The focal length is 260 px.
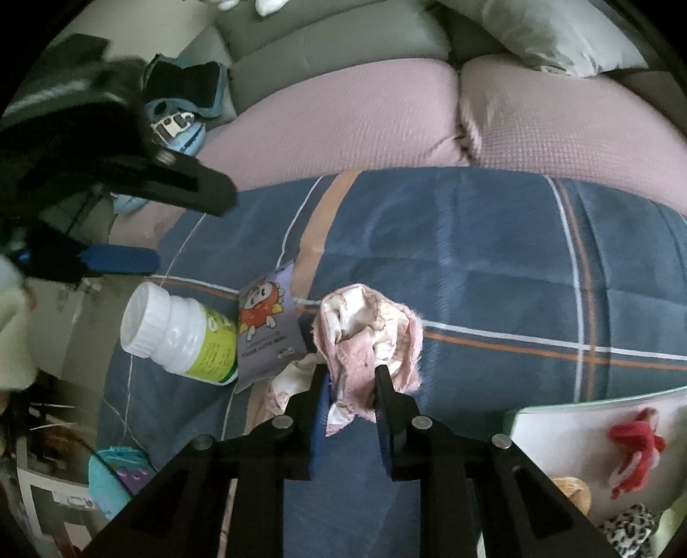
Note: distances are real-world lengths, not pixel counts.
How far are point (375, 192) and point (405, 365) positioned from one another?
0.536 ft

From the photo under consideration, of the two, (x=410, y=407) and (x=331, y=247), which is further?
(x=331, y=247)

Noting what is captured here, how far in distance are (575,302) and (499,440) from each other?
0.395ft

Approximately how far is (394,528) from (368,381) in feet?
0.32

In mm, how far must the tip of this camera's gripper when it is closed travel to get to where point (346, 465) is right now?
62

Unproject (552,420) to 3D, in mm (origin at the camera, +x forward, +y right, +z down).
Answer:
(101, 111, 64)

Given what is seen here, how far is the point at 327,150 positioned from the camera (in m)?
0.31

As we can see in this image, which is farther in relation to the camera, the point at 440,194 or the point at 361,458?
the point at 440,194

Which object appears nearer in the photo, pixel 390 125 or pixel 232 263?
pixel 232 263

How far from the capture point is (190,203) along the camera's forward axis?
7.8 cm

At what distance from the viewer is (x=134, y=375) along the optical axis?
25.3 cm

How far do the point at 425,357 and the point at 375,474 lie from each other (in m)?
0.08

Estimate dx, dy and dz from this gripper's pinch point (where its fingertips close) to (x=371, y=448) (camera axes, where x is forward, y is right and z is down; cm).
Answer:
(0.8, 1.3, 4.8)

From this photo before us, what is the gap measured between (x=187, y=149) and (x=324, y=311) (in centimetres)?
87.9

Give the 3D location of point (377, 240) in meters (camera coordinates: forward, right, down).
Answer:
(0.195, 0.022, -0.047)

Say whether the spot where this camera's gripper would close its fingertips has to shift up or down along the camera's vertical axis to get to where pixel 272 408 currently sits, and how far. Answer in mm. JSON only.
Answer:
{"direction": "down", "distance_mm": 19}

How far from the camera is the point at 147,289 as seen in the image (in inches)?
5.33

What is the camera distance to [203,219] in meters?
0.34

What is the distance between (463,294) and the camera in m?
0.15

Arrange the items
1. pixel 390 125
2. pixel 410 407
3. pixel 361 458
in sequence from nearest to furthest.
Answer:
1. pixel 410 407
2. pixel 361 458
3. pixel 390 125

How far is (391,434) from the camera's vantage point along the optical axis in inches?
2.86

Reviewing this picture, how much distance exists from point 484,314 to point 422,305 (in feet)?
0.13

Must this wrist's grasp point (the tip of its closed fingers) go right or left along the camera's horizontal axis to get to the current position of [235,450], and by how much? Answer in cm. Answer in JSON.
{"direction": "left", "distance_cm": 3.4}

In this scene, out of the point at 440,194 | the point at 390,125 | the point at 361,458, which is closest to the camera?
the point at 361,458

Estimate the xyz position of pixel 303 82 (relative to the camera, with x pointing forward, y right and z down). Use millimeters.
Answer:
(563, -130, -644)

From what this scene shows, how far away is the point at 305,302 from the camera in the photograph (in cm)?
19.5

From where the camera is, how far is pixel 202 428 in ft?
0.61
